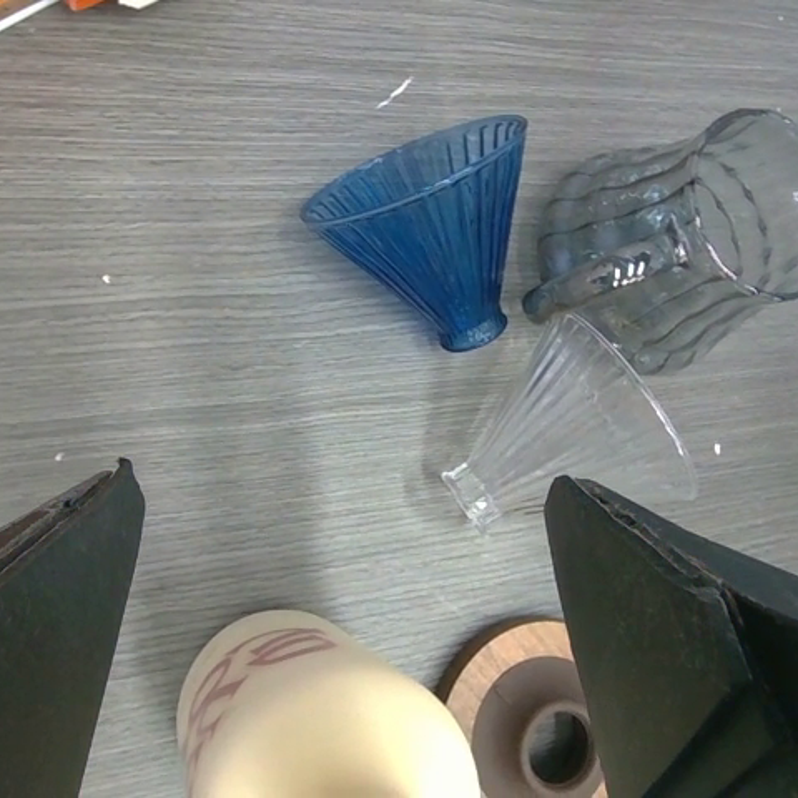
- range to the blue cone dripper near (413, 215): 10.3 inches
- lateral correction for the blue cone dripper near (413, 215): right by 0.9 inches
